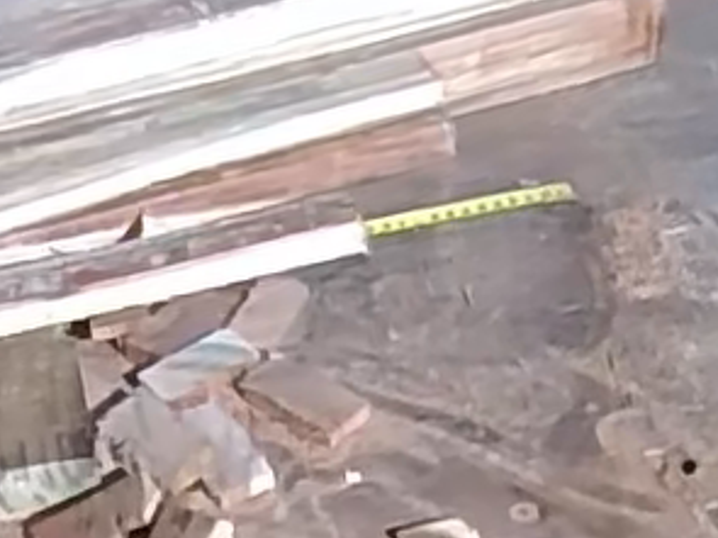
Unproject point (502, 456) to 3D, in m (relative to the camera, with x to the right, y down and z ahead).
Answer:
(0.068, 0.091, 0.694)

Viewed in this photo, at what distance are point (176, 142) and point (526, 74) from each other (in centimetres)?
26.4

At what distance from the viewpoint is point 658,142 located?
91.8cm

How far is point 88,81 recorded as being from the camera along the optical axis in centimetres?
86.7

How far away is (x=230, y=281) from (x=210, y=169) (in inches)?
3.46

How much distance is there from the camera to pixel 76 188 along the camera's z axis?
807 millimetres

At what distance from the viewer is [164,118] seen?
2.794ft

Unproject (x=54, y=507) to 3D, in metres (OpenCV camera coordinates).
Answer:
(-0.146, 0.114, 0.656)

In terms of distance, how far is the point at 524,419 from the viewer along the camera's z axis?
71.3cm

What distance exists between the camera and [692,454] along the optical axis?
0.695m

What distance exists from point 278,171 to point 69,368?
0.212 metres

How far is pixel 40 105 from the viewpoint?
84.9 centimetres

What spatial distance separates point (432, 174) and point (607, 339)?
0.182m

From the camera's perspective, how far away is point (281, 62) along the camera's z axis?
2.918 feet

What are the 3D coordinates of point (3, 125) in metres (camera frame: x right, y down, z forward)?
(-0.220, -0.089, 0.834)

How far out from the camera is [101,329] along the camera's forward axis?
2.441ft

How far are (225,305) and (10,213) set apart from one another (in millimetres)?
139

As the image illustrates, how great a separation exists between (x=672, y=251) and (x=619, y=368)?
110 millimetres
